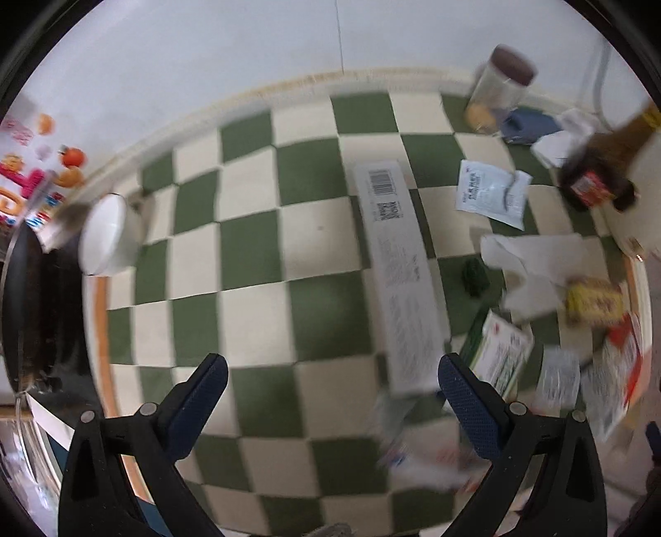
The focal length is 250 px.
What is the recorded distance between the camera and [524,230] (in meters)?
0.248

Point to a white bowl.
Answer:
(108, 236)

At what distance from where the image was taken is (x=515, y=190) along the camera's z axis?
0.254m

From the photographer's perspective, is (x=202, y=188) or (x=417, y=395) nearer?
(x=417, y=395)

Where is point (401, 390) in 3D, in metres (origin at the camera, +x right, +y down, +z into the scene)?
(0.069, 0.110, 0.227)

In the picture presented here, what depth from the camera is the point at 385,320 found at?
24.1cm

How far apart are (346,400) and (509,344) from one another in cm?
18.4

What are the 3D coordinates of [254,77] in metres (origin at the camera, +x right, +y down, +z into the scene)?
(-0.092, -0.239, 0.220)

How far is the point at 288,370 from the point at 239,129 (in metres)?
0.319

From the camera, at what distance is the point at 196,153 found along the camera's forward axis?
0.296 m

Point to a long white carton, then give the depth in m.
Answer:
[399, 273], 0.247 m

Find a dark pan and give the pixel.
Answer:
[25,314]

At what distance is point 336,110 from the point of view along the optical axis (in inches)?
11.36

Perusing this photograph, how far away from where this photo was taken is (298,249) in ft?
0.854

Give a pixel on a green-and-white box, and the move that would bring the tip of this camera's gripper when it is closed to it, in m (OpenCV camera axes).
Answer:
[500, 355], offset (0.180, 0.047, 0.087)

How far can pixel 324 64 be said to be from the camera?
220 mm

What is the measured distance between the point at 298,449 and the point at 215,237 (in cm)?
25.4

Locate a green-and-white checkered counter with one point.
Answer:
(256,248)

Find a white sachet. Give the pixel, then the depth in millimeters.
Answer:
[491,194], 257 millimeters

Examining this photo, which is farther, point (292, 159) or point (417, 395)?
point (292, 159)

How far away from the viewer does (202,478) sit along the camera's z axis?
219 millimetres

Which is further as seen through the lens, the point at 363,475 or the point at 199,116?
the point at 199,116

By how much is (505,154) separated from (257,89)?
34.8cm
